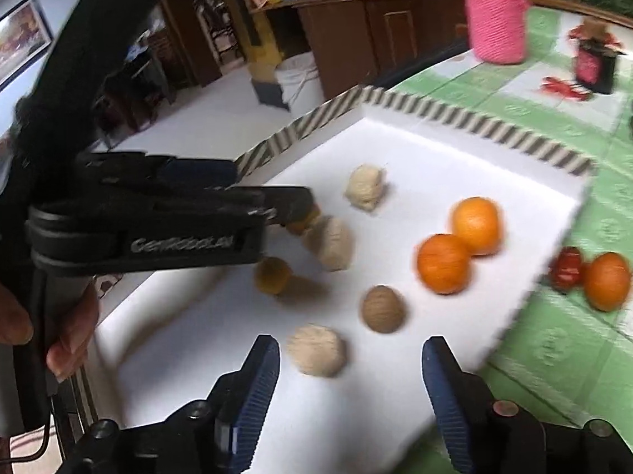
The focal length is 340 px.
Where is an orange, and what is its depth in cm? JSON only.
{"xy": [443, 257], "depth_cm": 16.5}
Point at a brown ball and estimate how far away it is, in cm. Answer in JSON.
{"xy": [384, 310], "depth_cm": 16.3}
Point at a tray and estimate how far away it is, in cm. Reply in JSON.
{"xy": [183, 328], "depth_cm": 20.1}
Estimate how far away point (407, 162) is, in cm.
25.9
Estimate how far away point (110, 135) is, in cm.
295.4
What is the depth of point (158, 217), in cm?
9.0
